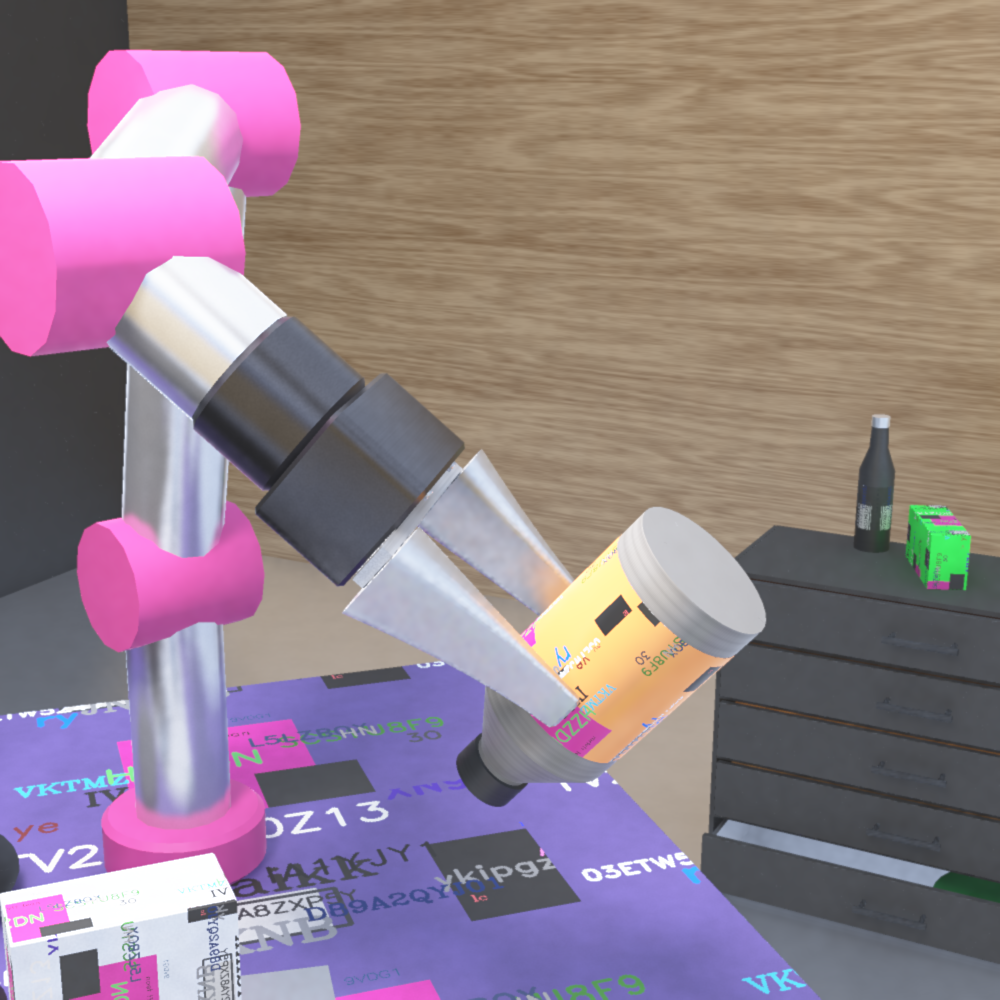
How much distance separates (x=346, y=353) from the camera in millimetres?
4062

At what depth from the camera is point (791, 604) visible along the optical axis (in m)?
2.43

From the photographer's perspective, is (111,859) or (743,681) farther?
(743,681)

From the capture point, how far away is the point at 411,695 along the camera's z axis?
1187mm

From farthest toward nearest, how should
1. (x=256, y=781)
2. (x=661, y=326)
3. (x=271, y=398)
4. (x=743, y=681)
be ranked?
(x=661, y=326), (x=743, y=681), (x=256, y=781), (x=271, y=398)

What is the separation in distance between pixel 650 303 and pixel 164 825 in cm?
285.7

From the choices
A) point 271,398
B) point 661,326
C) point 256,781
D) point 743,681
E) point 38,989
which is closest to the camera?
point 38,989

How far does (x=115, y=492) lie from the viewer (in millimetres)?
4340

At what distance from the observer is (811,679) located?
2447mm

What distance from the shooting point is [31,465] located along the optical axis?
4.03m

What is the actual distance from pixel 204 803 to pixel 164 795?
24mm

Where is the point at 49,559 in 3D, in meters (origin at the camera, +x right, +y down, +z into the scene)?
(-1.230, 0.162, 4.137)

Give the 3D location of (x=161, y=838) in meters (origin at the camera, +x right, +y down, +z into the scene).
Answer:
(-0.199, 0.199, 0.891)

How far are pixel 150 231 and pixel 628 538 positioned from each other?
21.9 cm

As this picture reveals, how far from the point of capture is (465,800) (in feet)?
3.33

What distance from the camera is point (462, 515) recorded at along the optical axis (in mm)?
650

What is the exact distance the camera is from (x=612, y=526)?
3813 mm

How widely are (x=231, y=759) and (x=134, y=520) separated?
0.28m

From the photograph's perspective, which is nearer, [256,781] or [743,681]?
[256,781]

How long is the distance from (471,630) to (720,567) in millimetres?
106

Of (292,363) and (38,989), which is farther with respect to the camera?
(292,363)

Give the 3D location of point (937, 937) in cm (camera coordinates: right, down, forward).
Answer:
(69.0, 69.0, 239.0)

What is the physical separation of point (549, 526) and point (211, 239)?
130.34 inches
